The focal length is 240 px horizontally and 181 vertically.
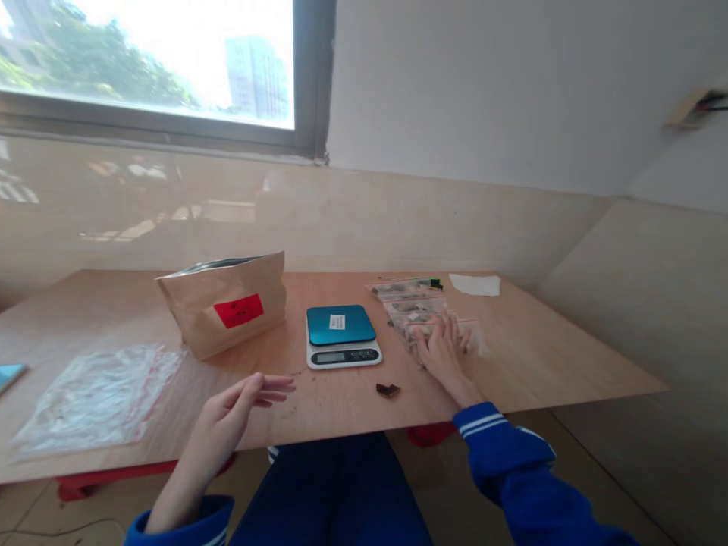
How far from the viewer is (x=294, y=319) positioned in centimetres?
52.3

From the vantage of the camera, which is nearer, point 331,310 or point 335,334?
point 335,334

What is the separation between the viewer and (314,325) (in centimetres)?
47.9

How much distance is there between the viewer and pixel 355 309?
0.540 meters

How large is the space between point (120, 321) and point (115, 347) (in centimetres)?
9.3

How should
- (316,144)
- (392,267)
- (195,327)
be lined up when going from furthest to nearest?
1. (392,267)
2. (316,144)
3. (195,327)

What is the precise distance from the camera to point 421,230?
0.690 meters

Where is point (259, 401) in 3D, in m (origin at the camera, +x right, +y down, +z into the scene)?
(-0.132, 0.216, 0.300)

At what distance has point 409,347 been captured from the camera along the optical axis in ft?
1.541

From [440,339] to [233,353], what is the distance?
36.5 cm

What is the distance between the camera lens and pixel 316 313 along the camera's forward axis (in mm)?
514

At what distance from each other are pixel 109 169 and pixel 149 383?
9.345 feet

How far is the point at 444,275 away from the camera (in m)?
0.792

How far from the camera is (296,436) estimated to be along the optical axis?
1.017 feet

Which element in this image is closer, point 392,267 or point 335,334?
point 335,334

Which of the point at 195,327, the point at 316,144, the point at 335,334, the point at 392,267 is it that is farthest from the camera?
the point at 392,267

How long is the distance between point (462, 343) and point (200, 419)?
0.380m

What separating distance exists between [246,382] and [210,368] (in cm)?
18.4

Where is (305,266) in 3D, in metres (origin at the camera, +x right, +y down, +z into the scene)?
(-0.159, -0.023, 0.658)

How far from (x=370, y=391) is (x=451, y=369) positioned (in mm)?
135

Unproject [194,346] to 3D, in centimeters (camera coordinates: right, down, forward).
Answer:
(-27.7, 16.1, 38.8)

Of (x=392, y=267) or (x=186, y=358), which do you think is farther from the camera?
(x=392, y=267)

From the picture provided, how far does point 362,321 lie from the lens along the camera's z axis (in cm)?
50.1
